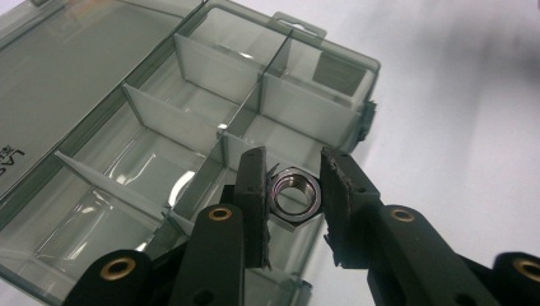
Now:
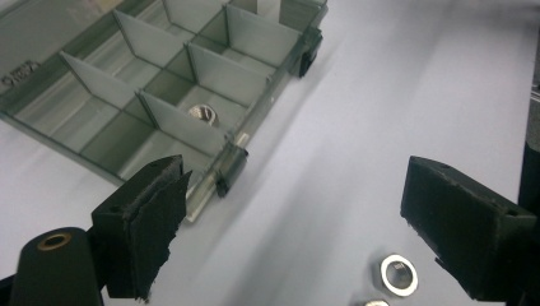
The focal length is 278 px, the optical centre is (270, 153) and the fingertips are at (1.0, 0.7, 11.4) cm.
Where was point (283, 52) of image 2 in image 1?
[334, 133]
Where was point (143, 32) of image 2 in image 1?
[160, 110]
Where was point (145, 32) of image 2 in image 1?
[164, 110]
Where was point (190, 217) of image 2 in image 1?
out of view
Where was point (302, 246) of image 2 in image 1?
out of view
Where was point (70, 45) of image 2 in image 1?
[69, 137]
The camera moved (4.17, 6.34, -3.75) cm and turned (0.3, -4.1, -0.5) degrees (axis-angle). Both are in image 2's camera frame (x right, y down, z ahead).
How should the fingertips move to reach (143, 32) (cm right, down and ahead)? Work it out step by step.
Match in image 1: (160, 110)
Lens distortion: small
Without the rotation = (160, 110) rotated by (-0.3, 4.1, 0.5) degrees = (183, 112)
Parallax in y = 112 − 32 = 80 px
Pixels from centre = 112 − 153 = -41 px
Depth = (focal length × move down − pixels from centre × move ahead) ÷ parallax = (278 × 6.34 − (-41) × (-3.75)) ÷ 80 = (1762.52 − 153.75) ÷ 80 = 1608.77 ÷ 80 = 20.1 cm
Right of the camera = (x − centre x) × depth ÷ focal length = (143 − 270) × 20.1 ÷ 278 = -9.2 cm
Down from the camera = (y − centre y) × depth ÷ focal length = (32 − 153) × 20.1 ÷ 278 = -8.7 cm
From the fingertips = (right, down, depth) − fingertips = (-9.2, -8.7, 20.1) − (1.0, 0.7, 11.4) = (-10.2, -9.4, 8.7) cm
Between the fingers? no
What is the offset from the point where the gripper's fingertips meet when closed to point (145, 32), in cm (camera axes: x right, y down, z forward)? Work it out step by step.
Match in image 1: (164, 110)
Lens distortion: small
Without the rotation = (164, 110) rotated by (-0.3, 4.1, 0.5) degrees = (187, 112)
Parallax in y = 112 − 32 = 80 px
Pixels from centre = 112 − 153 = -41 px
Depth = (focal length × move down − pixels from centre × move ahead) ÷ parallax = (278 × 6.34 − (-41) × (-3.75)) ÷ 80 = (1762.52 − 153.75) ÷ 80 = 1608.77 ÷ 80 = 20.1 cm
Right of the camera = (x − centre x) × depth ÷ focal length = (145 − 270) × 20.1 ÷ 278 = -9.0 cm
Down from the camera = (y − centre y) × depth ÷ focal length = (32 − 153) × 20.1 ÷ 278 = -8.7 cm
From the fingertips = (right, down, depth) − fingertips = (-9.0, -8.7, 20.1) − (1.0, 0.7, 11.4) = (-10.0, -9.4, 8.7) cm
Between the fingers? no
